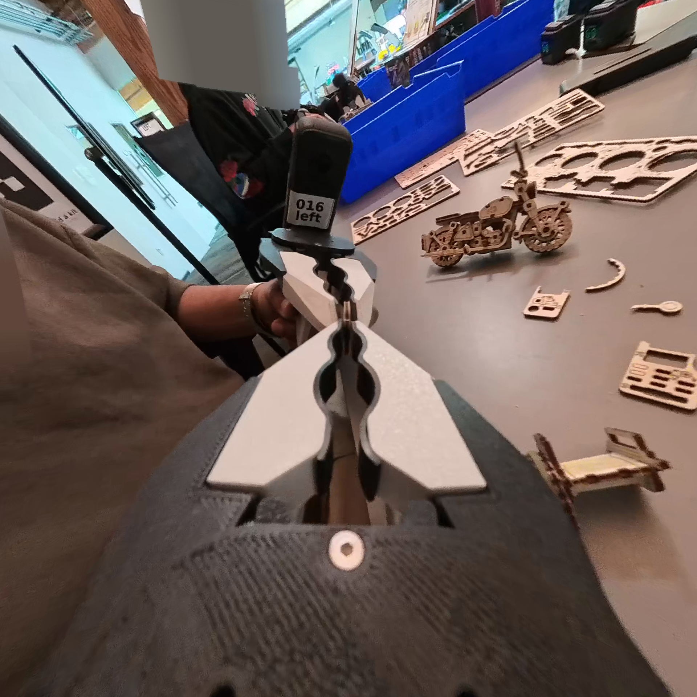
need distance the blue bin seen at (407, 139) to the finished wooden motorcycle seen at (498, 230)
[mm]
~408 mm.
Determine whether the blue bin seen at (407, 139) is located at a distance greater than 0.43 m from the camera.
Yes.
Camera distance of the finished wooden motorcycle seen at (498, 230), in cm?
~26.3 cm.
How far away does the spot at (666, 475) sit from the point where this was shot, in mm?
~132 mm.
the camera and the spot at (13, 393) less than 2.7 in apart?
No.
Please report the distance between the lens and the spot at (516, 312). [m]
~0.230 m.
